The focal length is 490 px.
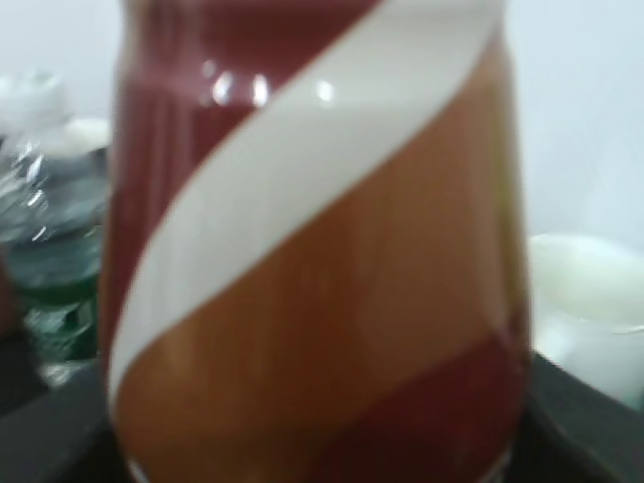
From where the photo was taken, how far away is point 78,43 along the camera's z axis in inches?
19.68
